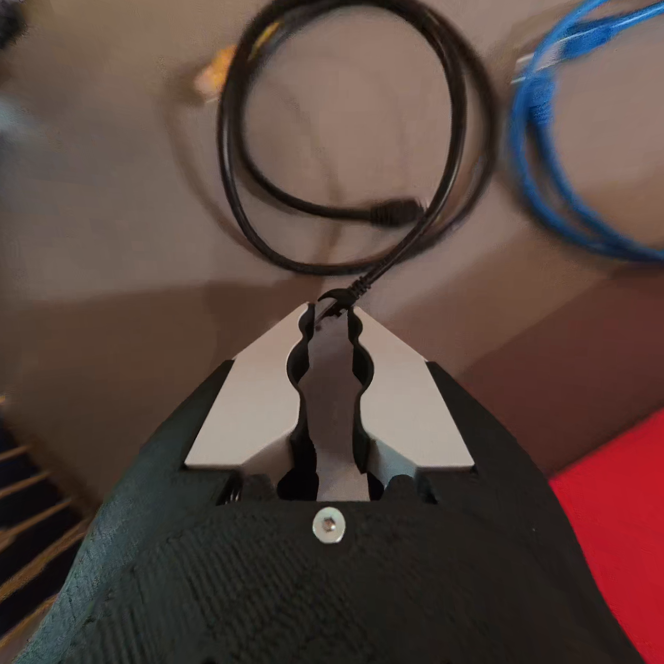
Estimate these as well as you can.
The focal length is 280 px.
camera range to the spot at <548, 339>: 16.6 cm
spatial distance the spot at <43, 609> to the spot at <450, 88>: 35.2 cm
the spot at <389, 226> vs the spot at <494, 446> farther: the spot at <389, 226>
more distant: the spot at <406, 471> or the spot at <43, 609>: the spot at <43, 609>
